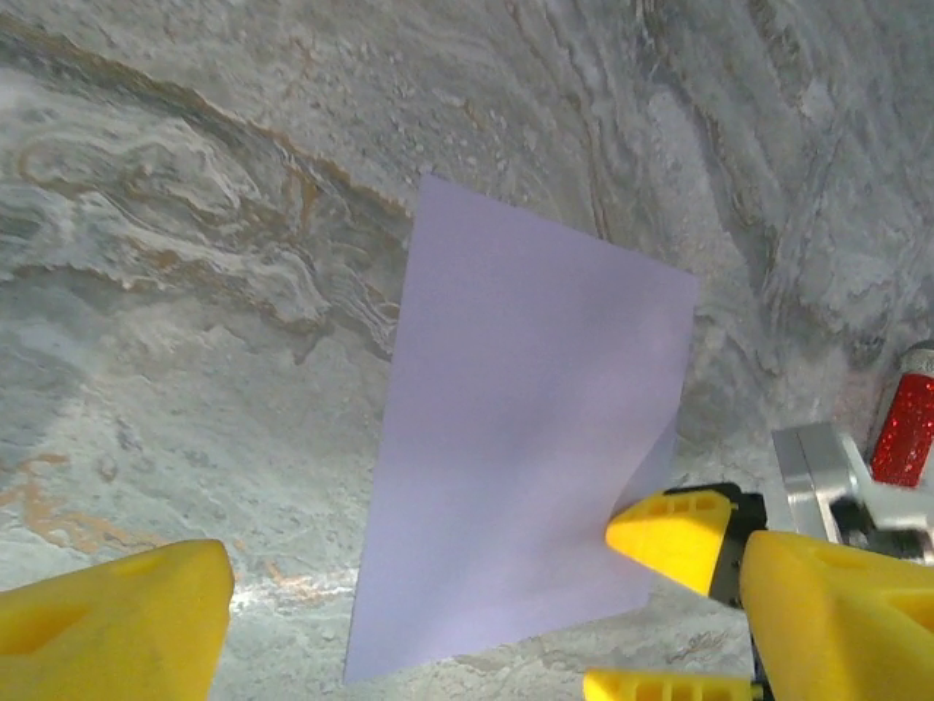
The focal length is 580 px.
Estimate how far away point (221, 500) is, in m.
0.183
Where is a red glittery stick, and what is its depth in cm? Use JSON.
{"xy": [902, 449], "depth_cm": 52.3}
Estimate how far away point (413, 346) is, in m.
0.222
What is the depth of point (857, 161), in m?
0.466
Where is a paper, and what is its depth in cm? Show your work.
Pixel: (543, 339)
Endpoints: (495, 645), (561, 225)
Size in the image = √((561 - 495)² + (645 - 225)²) = 425 px
True size ≈ 19.7 cm
Distance = focal length × true size / size in the image = 580 × 19.7 / 425 = 26.9 cm
